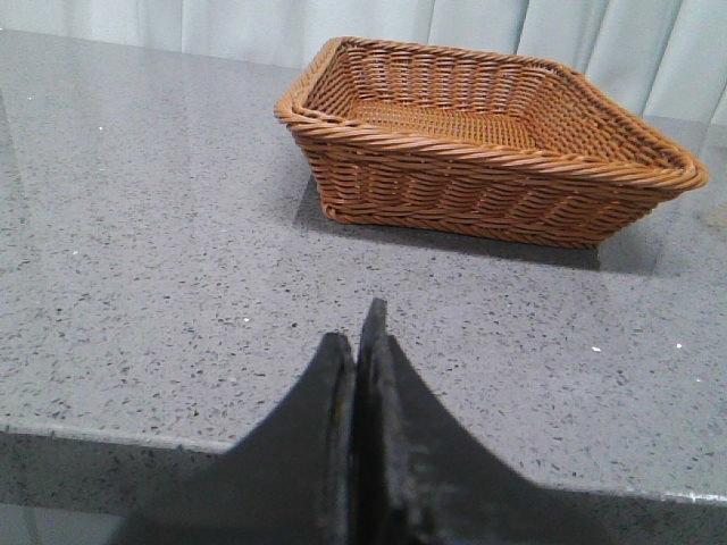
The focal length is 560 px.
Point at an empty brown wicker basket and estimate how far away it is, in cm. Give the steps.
Location: (477, 148)
Opposite edges: (279, 121), (705, 170)
Span in the image = √((705 − 279)² + (170 − 121)²) = 429 px
Physical span ≈ 22.9 cm
Distance = focal length × physical span / span in the image = 560 × 22.9 / 429 = 29.9 cm
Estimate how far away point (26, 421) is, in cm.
18.2
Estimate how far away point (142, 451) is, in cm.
18.1
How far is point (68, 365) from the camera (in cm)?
20.7
